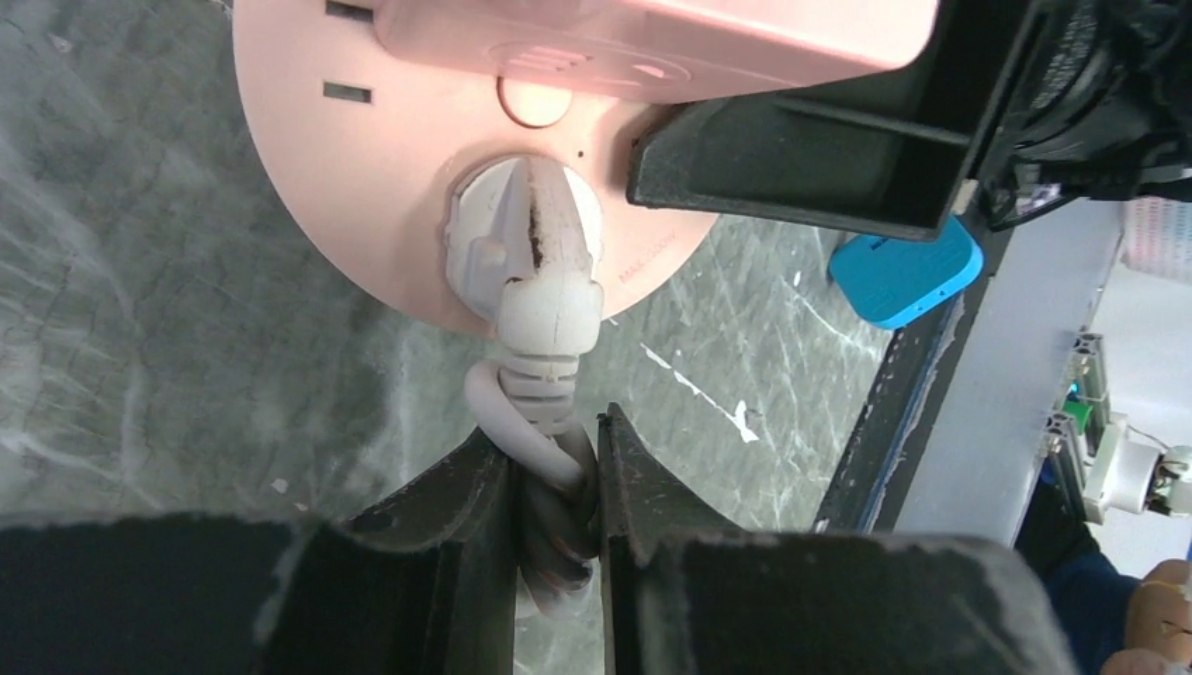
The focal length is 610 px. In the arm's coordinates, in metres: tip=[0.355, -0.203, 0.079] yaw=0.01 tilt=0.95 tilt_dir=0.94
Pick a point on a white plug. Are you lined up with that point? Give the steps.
White plug: at (523, 246)
Where the gripper would land if lowered vertically: (445, 365)
Error right in the image: about -0.030 m, after correcting for the viewing angle (in raw pixels, the point is right of the landing spot)
Error up in the image: about 0.041 m
Image right, in the arm's axes = (cos(yaw), sin(yaw)) = (cos(0.01), sin(0.01)) = (1.000, 0.010)
Image up, in the arm's axes = (-sin(yaw), cos(yaw)) = (-0.010, 1.000)
Move = error right * image right + error up * image up = -0.030 * (1.000, 0.010) + 0.041 * (-0.010, 1.000) = (-0.030, 0.041) m
Goal = tip + move = (0.355, -0.203) + (-0.030, 0.041) = (0.325, -0.162) m
Length of the move = sqrt((-0.030)^2 + 0.041^2) = 0.051 m
Lined up (within 0.02 m)? 0.051 >= 0.02, so no
